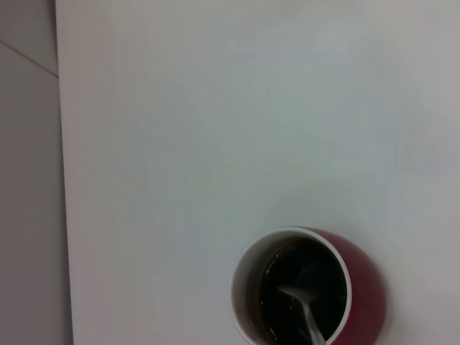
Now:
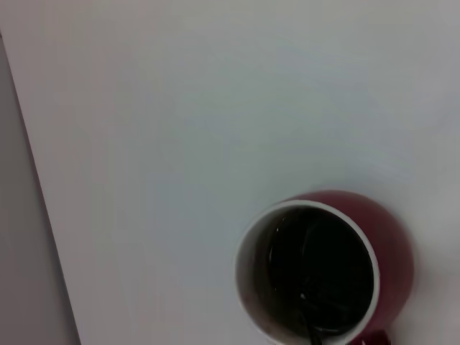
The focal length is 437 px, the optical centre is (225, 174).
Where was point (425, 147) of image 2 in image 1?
[404, 208]
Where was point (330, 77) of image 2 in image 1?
[332, 143]
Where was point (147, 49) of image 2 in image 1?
[183, 103]
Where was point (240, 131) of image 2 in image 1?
[251, 178]
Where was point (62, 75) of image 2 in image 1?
[106, 116]
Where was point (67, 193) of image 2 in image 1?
[90, 217]
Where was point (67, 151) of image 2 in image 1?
[97, 180]
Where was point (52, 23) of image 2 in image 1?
[106, 74]
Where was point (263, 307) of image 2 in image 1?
[250, 320]
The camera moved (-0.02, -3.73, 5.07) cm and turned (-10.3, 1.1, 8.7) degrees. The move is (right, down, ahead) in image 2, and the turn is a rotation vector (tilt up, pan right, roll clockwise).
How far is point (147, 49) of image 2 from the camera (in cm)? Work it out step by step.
In image 1: (183, 103)
Lens distortion: small
With the camera's turn undone = (183, 103) rotated by (10.3, -1.1, -8.7) degrees = (155, 27)
Shift in y = 27 - 49 = -22 px
Pixels from centre = 27 - 174 = -147 px
Depth = (focal length · move down - pixels from centre · move ahead) / shift = (437 · (-3.73) - (-147) · 5.07) / (-22) = (-1630.01 - (-745.29)) / (-22) = -884.72 / (-22) = 40.2 cm
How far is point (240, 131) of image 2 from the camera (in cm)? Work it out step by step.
In image 1: (251, 178)
Lens distortion: small
With the camera's turn undone = (251, 178) rotated by (10.3, -1.1, -8.7) degrees = (237, 96)
Shift in y = 96 - 131 = -35 px
Pixels from centre = 96 - 174 = -78 px
Depth = (focal length · move down - pixels from centre · move ahead) / shift = (437 · (-3.73) - (-78) · 5.07) / (-35) = (-1630.01 - (-395.46)) / (-35) = -1234.55 / (-35) = 35.3 cm
